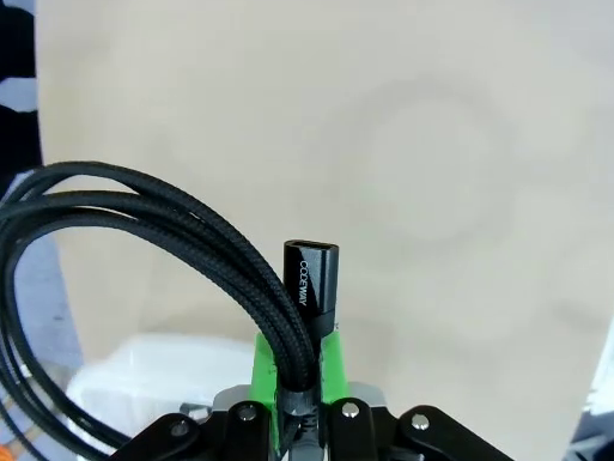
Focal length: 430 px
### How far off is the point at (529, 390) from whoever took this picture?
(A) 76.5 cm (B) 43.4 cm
B

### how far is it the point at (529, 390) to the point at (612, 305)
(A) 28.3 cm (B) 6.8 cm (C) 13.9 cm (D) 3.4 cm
C

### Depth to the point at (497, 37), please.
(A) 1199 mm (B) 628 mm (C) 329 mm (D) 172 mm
C

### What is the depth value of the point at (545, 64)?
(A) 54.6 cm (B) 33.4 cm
B

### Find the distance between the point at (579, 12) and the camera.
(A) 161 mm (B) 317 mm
B

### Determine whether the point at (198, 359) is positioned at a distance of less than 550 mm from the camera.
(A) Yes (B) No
A

